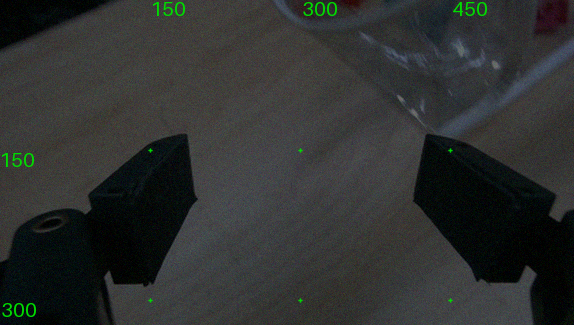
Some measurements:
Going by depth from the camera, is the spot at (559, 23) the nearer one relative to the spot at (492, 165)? no
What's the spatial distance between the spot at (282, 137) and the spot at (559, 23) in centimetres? 25.8 cm
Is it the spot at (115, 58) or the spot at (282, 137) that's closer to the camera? the spot at (282, 137)
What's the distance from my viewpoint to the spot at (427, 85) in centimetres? 24.1 cm
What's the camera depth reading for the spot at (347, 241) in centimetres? 18.7 cm
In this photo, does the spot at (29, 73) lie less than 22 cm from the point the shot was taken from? no
